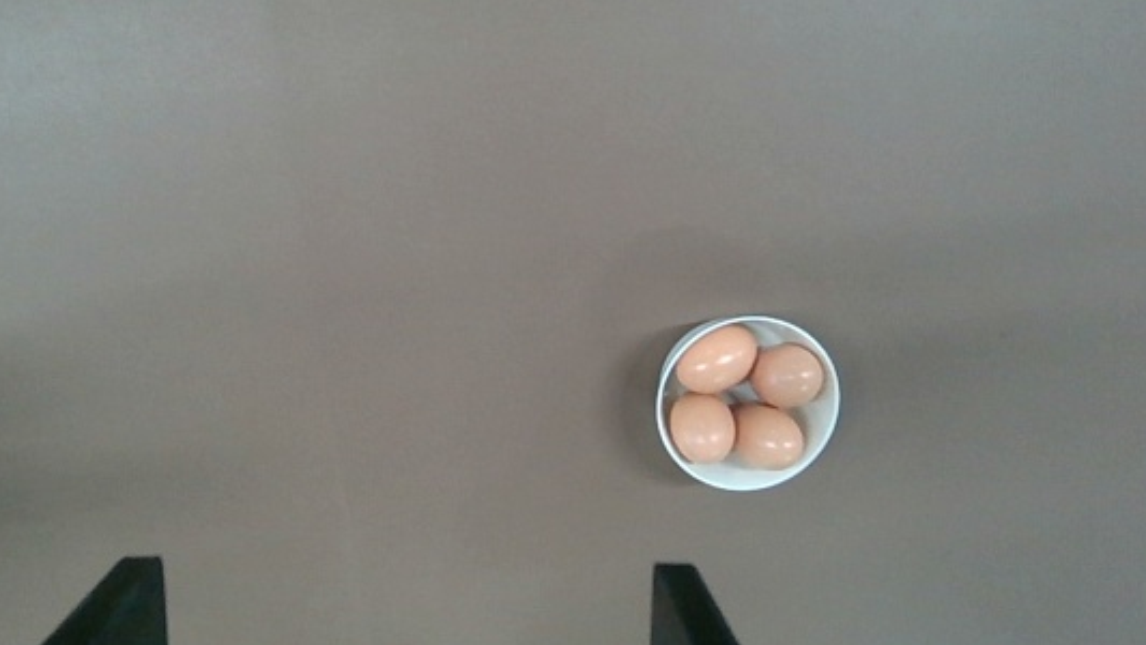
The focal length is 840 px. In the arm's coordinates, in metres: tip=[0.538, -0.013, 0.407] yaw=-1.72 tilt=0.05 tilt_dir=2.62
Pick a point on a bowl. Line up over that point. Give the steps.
Bowl: pixel (815, 413)
Where the gripper would land: (459, 264)
Error right in the image ~ 0.230 m
Error up in the image ~ -0.093 m
Image right, in the arm's axes = (cos(yaw), sin(yaw)) = (cos(-1.72), sin(-1.72)) = (-0.149, -0.989)
Image up, in the arm's axes = (-sin(yaw), cos(yaw)) = (0.989, -0.149)
Move = error right * image right + error up * image up = 0.230 * (-0.149, -0.989) + (-0.093) * (0.989, -0.149) = (-0.126, -0.214) m
New position = tip + move = (0.538, -0.013) + (-0.126, -0.214) = (0.412, -0.227) m
Distance to move = sqrt((-0.126)**2 + (-0.214)**2) = 0.248 m
Lined up already (within 0.02 m)? 0.248 >= 0.02, so no
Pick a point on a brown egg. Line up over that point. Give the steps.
Brown egg: pixel (719, 360)
Where the gripper would land: (459, 264)
Error right in the image ~ 0.167 m
Error up in the image ~ -0.057 m
Image right, in the arm's axes = (cos(yaw), sin(yaw)) = (cos(-1.72), sin(-1.72)) = (-0.149, -0.989)
Image up, in the arm's axes = (-sin(yaw), cos(yaw)) = (0.989, -0.149)
Move = error right * image right + error up * image up = 0.167 * (-0.149, -0.989) + (-0.057) * (0.989, -0.149) = (-0.081, -0.157) m
New position = tip + move = (0.538, -0.013) + (-0.081, -0.157) = (0.457, -0.170) m
Distance to move = sqrt((-0.081)**2 + (-0.157)**2) = 0.177 m
Lined up already (within 0.02 m)? 0.177 >= 0.02, so no
